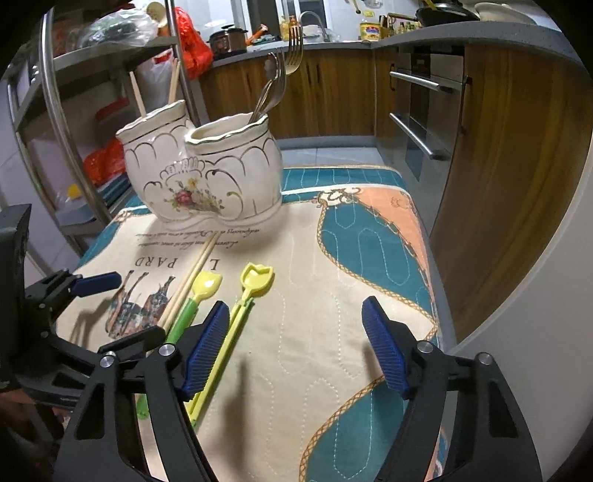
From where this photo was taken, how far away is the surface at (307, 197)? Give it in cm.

25.1 centimetres.

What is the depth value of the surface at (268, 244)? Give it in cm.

20.7 centimetres.

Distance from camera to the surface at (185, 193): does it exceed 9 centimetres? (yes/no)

Yes.

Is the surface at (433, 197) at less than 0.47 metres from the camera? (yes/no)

No.

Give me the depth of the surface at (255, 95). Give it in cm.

130.8 centimetres.

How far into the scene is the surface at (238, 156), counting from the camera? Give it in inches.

6.9 inches.

